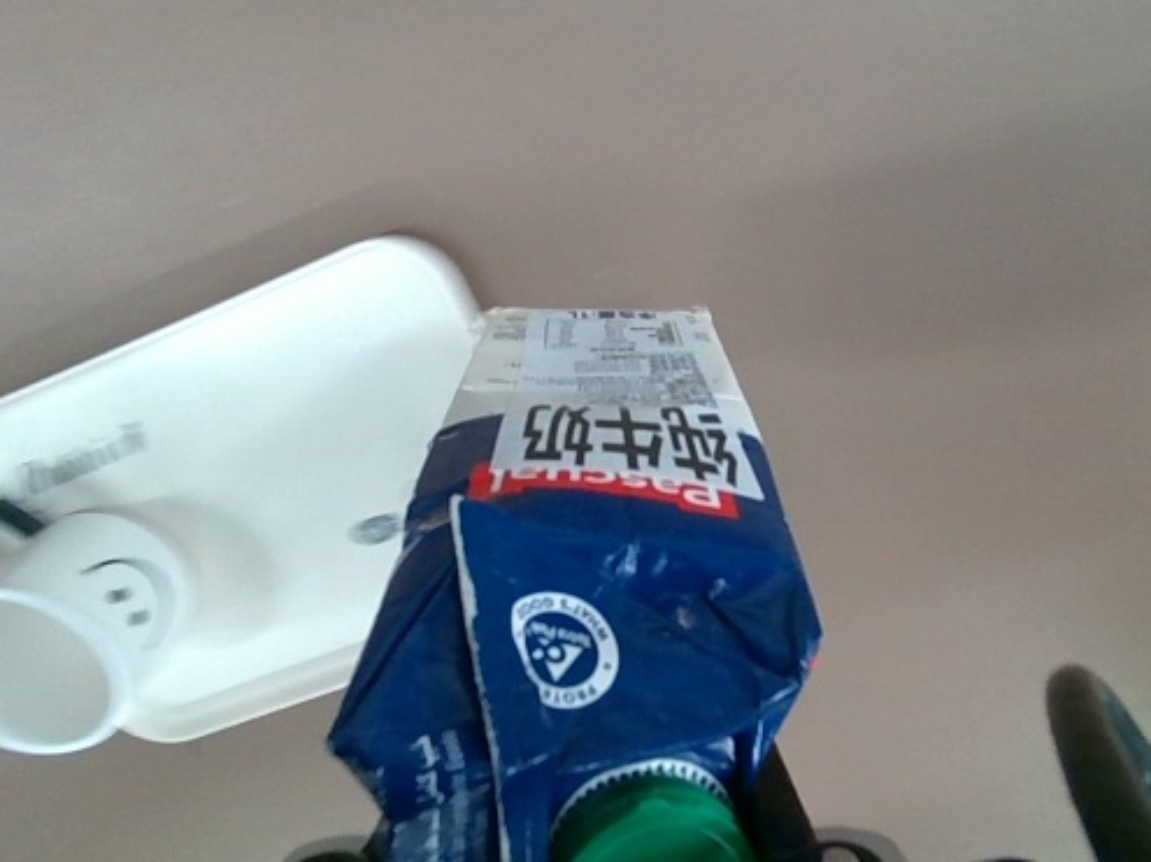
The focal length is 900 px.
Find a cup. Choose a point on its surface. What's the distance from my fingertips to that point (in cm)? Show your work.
Where the fingertips would meet: at (604, 779), depth ≈ 16.4 cm
Cup: at (36, 656), depth ≈ 45.5 cm
Ahead = object depth - fingertip depth = 45.5 - 16.4 = 29.1 cm
Right of the fingertips ≈ -31.0 cm
Down from the fingertips ≈ 4.5 cm
Straight-line distance = sqrt(ahead^2 + right^2 + down^2) = sqrt(29.1^2 + (-31.0)^2 + 4.5^2) = 42.8 cm
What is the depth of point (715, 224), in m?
0.422
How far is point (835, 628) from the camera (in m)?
0.520
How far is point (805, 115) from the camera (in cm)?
40.1
